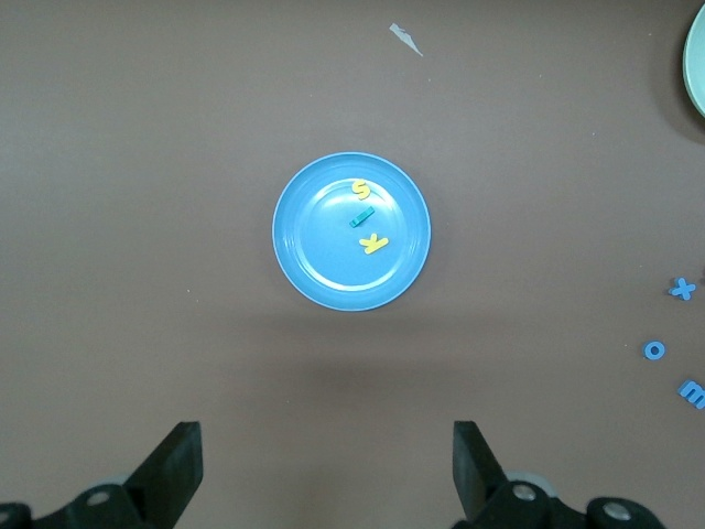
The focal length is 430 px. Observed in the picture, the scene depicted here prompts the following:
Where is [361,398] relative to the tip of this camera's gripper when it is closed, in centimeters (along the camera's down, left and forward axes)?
(11.3, -1.8, 41.5)

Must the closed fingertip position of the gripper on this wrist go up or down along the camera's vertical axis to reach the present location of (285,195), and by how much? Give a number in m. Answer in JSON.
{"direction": "up", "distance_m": 0.155}

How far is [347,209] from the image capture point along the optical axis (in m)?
0.547

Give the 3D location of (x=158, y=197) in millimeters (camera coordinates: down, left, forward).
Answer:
(-95, 262, 563)

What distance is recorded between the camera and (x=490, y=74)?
0.528 metres

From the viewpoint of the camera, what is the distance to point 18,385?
0.600 meters

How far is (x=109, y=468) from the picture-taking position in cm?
60.8

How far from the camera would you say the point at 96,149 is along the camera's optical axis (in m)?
0.560

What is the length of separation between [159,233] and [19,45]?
0.296 metres

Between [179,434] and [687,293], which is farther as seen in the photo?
[687,293]

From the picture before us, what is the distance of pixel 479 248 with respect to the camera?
55.2cm

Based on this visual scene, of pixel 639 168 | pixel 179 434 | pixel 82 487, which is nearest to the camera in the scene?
pixel 179 434

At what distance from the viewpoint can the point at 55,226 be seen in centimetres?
57.3

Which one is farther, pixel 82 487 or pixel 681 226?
pixel 82 487

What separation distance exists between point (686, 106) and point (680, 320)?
26.9cm

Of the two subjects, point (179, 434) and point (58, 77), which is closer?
point (179, 434)

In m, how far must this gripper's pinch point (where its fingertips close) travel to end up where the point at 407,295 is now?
0.407

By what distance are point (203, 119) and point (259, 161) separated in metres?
0.090

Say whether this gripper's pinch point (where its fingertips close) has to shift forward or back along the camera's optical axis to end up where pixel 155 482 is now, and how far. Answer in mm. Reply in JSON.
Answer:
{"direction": "back", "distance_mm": 49}

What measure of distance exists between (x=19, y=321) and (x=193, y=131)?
36.2cm

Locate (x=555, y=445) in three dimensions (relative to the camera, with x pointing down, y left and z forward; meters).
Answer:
(0.239, -0.271, 0.574)

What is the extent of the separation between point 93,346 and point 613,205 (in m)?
0.720

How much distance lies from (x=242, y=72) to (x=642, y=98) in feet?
1.643

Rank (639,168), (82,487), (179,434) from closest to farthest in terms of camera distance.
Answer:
(179,434), (639,168), (82,487)

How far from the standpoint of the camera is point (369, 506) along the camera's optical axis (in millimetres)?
595

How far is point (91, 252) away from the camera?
575 mm

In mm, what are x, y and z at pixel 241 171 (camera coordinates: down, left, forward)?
(-128, 148, 555)
